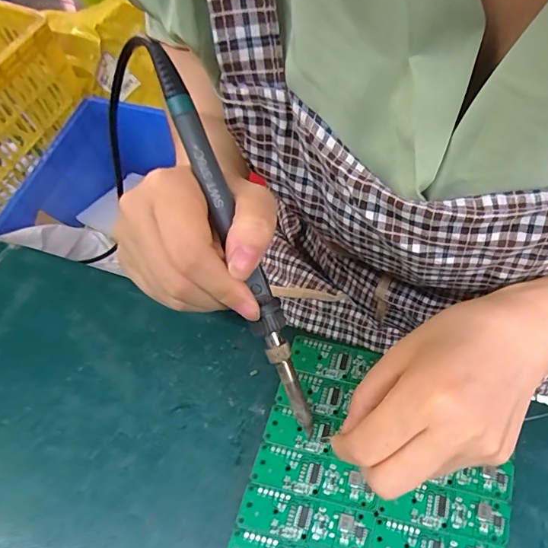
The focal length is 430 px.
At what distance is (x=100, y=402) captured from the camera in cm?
26.8

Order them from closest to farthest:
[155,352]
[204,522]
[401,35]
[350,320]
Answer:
[401,35] < [204,522] < [155,352] < [350,320]

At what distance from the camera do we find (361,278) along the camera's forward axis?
0.349 metres

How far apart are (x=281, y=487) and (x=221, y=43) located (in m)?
0.214

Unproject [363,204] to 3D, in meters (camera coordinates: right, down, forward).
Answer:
(0.046, -0.033, 0.209)

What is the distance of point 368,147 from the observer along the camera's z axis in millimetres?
212

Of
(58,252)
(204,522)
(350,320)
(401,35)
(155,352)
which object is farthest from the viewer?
(58,252)

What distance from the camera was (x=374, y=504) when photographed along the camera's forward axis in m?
0.209

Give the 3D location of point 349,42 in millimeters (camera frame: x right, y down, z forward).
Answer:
(35, -98, 194)

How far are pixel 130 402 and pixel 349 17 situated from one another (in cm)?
22.9

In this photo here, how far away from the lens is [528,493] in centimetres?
20.9

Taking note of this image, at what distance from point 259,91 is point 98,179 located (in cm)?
105.5

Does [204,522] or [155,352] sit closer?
[204,522]

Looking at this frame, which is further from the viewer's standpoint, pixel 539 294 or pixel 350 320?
pixel 350 320

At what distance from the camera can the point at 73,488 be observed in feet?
0.807

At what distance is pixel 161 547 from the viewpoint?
8.81 inches

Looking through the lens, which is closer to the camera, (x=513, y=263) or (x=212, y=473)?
(x=513, y=263)

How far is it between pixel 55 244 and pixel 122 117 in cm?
43.5

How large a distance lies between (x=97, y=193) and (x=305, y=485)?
1.102 m

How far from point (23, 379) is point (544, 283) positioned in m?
0.302

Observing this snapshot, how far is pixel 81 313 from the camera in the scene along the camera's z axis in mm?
299

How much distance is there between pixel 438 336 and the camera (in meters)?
0.192

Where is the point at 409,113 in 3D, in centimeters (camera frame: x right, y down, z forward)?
(6.1, -6.9, 18.9)
